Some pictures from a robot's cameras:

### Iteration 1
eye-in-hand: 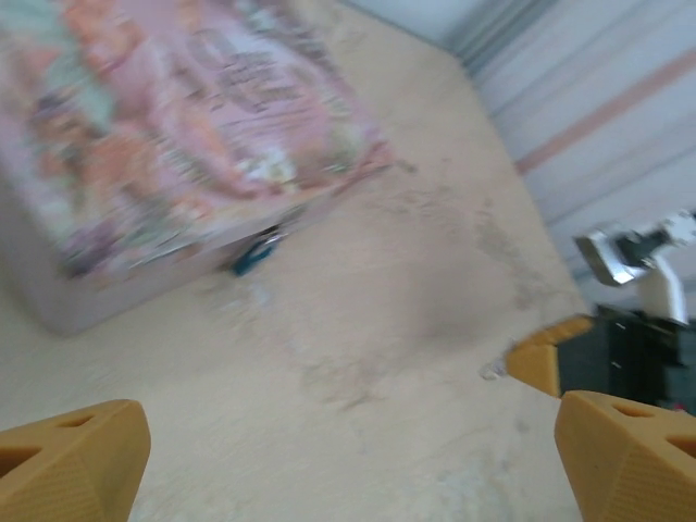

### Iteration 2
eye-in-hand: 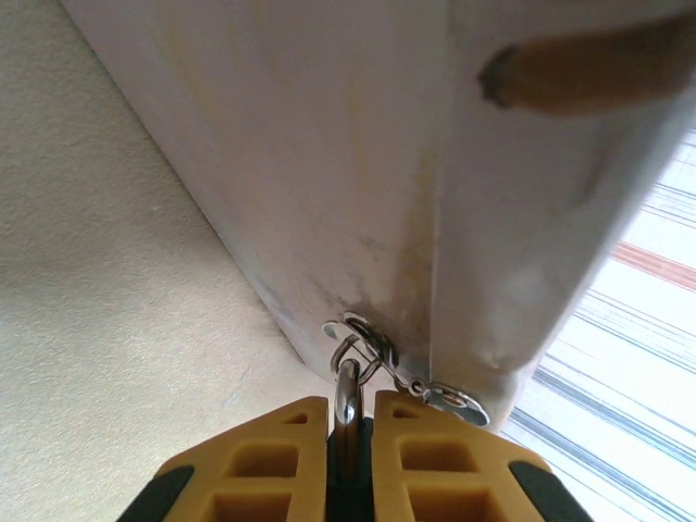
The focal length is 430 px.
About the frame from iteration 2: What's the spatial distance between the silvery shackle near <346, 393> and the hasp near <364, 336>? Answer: 1.4 centimeters
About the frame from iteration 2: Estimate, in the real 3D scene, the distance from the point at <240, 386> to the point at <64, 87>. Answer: 12.4 centimeters
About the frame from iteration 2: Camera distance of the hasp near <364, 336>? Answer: 9.1 centimeters
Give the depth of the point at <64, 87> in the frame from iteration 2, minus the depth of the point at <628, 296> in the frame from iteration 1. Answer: -60.6 centimeters
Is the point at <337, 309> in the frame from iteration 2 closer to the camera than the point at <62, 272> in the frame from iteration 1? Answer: Yes
